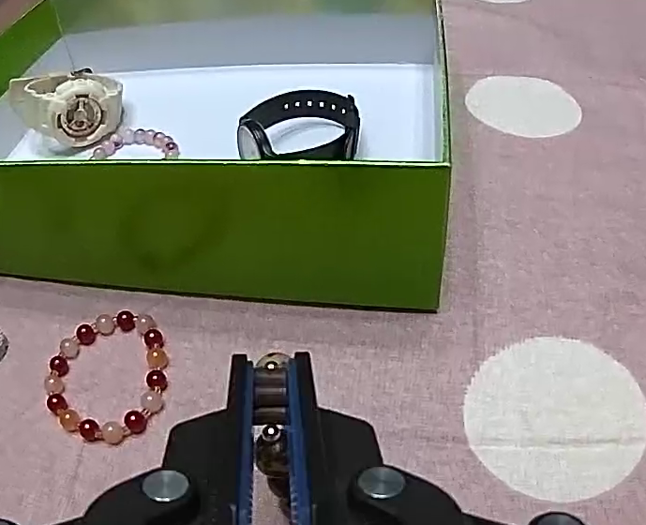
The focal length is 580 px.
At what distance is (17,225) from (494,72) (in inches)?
11.77

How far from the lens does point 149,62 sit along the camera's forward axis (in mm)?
386

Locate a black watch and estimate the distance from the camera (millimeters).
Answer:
[301,127], 324 millimeters

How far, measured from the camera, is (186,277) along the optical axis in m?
0.236

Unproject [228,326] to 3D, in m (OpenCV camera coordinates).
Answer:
(-0.039, 0.027, 0.235)

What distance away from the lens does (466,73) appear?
1.170 ft

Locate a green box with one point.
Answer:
(170, 234)

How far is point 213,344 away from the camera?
0.229 metres

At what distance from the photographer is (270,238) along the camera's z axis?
21.0 centimetres

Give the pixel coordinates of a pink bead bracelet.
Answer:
(137, 138)

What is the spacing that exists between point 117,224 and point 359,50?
21.6cm

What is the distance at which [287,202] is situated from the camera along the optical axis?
0.196 m

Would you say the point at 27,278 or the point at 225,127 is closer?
the point at 27,278

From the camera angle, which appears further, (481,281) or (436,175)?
(481,281)

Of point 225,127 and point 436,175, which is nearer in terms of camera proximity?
point 436,175

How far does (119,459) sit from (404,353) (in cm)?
11.5

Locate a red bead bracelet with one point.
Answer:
(109, 384)

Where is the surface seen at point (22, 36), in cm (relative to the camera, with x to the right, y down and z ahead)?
(-20.2, -15.3, 33.2)

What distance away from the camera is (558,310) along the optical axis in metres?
0.226

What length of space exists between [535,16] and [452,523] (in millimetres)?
442

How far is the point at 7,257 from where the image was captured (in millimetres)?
249
